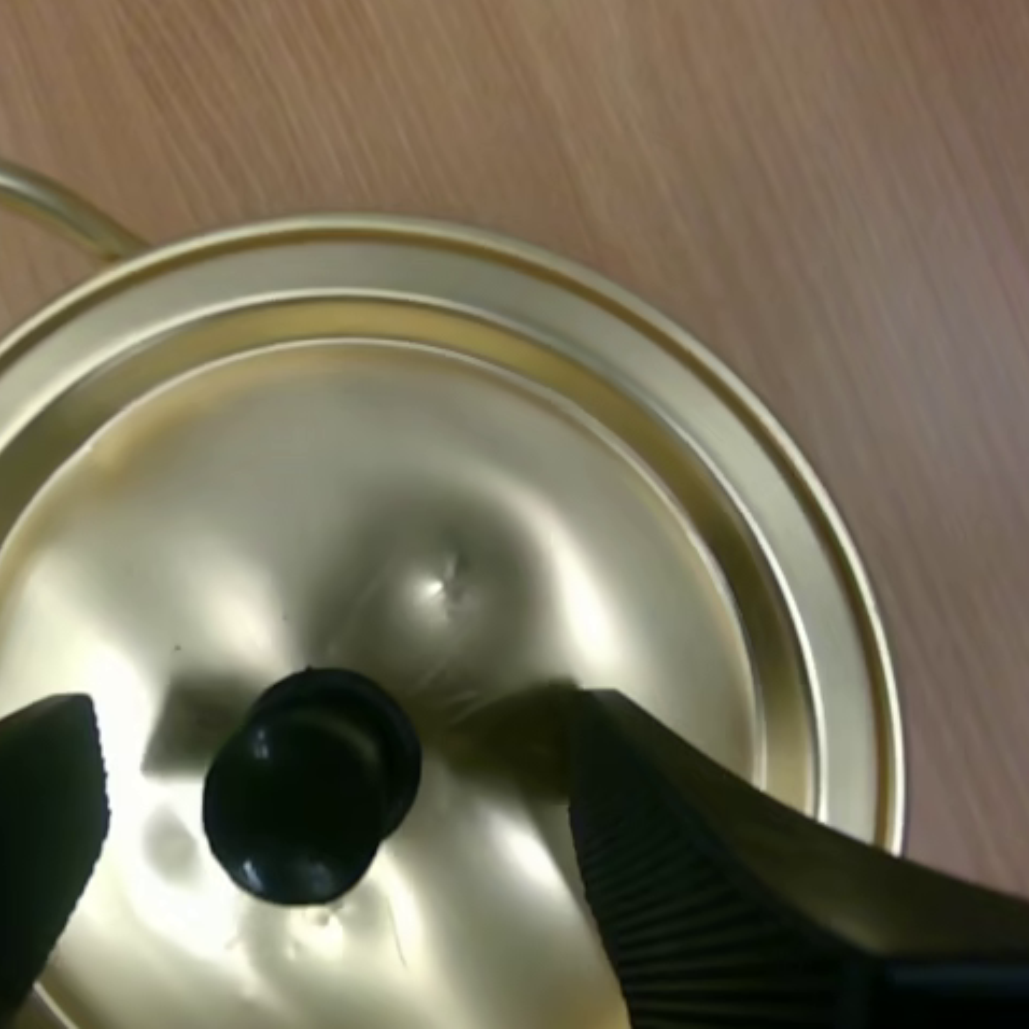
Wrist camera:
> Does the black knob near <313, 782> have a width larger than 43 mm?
No.
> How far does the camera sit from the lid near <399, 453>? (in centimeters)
14 cm.
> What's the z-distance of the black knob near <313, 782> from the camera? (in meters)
0.11 m.
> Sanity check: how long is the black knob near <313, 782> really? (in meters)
0.03 m.
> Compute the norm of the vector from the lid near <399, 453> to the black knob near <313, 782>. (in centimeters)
6 cm.
